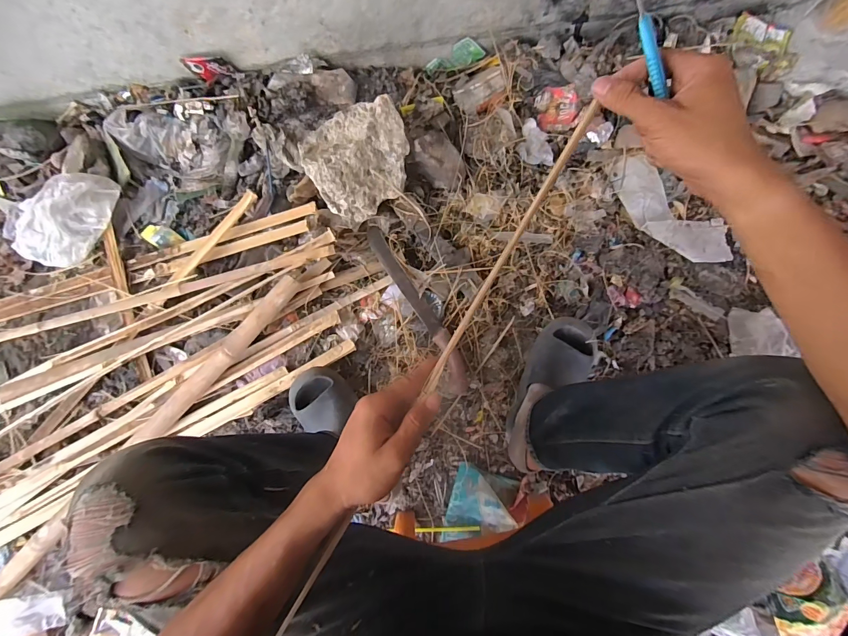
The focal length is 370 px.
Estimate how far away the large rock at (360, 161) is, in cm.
78.7
